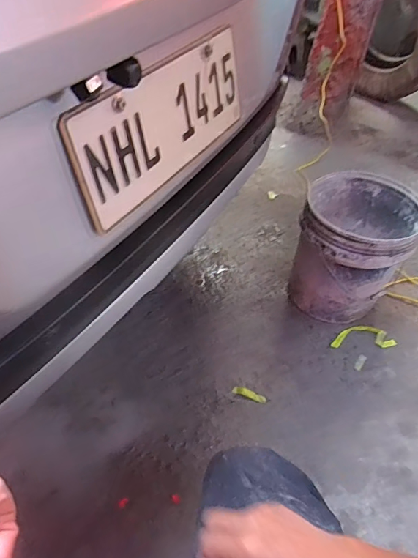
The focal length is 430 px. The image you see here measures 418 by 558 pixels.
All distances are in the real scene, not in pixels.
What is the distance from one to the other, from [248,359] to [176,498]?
16.24 inches

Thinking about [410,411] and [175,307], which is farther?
[175,307]

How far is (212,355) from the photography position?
3.764ft

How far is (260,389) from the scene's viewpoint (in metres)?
1.073

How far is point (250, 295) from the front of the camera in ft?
4.291

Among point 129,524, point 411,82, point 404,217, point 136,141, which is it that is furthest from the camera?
point 411,82

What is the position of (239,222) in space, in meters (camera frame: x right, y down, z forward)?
(0.100, -0.190, 1.535)

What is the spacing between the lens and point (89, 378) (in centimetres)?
104.8

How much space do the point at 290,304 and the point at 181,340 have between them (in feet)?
1.155

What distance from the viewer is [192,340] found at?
3.853ft

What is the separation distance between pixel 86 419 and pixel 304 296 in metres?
0.680

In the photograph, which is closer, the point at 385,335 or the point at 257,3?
the point at 257,3

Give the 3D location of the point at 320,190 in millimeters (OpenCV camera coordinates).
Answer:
(298, -232, 1226)

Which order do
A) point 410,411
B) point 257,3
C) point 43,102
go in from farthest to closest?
1. point 410,411
2. point 257,3
3. point 43,102

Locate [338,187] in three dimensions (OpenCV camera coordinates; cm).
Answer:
(34.7, -24.2, 123.0)

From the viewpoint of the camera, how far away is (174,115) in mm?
605

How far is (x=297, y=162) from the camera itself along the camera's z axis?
1793 mm

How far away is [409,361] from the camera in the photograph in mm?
1169

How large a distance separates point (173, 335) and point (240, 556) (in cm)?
84.5

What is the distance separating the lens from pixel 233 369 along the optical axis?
1.117 meters

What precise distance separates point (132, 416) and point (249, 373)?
32.6 centimetres

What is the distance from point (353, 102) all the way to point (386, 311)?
43.35 inches

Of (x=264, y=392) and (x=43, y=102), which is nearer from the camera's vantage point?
(x=43, y=102)
